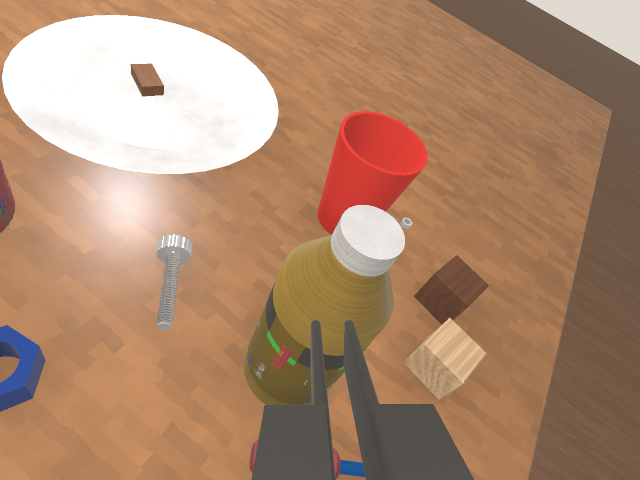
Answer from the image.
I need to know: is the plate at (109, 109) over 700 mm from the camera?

No

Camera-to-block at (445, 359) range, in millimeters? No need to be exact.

Around 298 mm.

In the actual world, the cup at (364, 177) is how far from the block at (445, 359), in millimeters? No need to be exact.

140 mm

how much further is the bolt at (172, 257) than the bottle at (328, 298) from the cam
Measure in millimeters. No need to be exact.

By about 109 mm.

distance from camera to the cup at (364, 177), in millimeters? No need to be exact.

319 mm from the camera.

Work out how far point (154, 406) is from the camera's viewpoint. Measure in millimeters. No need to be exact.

The depth is 258 mm.

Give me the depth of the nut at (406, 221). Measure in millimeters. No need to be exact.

Estimated at 424 mm.

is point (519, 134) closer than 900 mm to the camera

Yes

